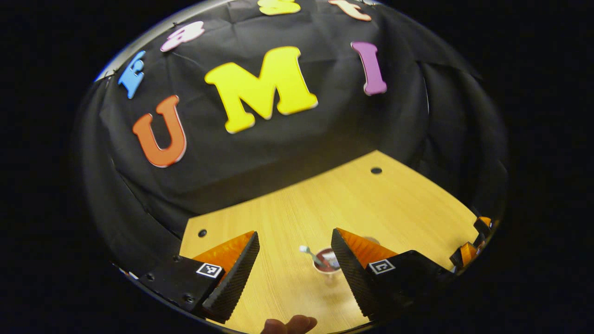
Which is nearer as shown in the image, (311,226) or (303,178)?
(311,226)

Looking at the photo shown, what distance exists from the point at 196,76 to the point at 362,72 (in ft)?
2.048

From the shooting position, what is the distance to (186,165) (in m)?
0.470

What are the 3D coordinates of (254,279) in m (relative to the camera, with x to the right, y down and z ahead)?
(-0.110, 0.336, 0.286)

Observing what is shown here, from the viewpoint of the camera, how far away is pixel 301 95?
0.464 meters

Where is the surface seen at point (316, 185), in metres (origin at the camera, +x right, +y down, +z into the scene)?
(0.087, 0.071, 0.593)

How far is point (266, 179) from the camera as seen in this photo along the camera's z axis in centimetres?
60.8

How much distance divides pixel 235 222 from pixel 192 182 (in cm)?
26.1

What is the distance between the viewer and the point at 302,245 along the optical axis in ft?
1.209

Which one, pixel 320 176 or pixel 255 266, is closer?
pixel 255 266

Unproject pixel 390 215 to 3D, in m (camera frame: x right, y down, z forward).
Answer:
(0.292, 0.157, 0.364)

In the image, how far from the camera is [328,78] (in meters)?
0.447

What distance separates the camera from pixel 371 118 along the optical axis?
1.806 ft

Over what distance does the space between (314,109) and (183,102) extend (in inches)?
19.33

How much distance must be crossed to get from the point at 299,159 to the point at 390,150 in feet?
1.581

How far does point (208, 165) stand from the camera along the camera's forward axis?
1.653ft

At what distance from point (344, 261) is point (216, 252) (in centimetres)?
10.1

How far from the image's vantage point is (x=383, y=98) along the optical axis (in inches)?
19.32

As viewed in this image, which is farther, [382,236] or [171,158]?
[171,158]

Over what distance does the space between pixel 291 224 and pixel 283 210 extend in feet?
0.271

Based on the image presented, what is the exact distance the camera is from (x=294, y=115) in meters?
0.498
